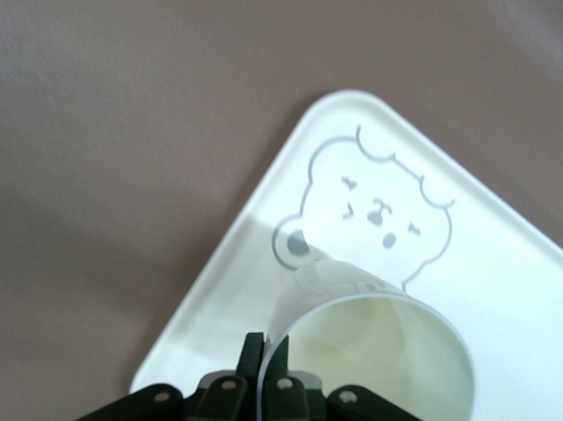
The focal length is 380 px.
> Can you see whether the surface at (94, 185) or the surface at (399, 276) is farther from the camera?
[1] the surface at (399, 276) [2] the surface at (94, 185)
[1]
> The surface at (346, 278) — depth?
[1] 66 millimetres [2] 177 millimetres [3] 108 millimetres
[2]
> Tell me the distance between the camera and the surface at (62, 336).
[1] 196 millimetres [2] 371 millimetres [3] 55 millimetres [4] 104 millimetres
[1]
> Which has the larger distance to the camera, the surface at (147, 142) or the surface at (491, 240)?
[1] the surface at (147, 142) [2] the surface at (491, 240)
[2]
> Camera-to-surface at (74, 139) range?
[1] 409 millimetres [2] 191 millimetres [3] 876 millimetres [4] 89 millimetres
[2]
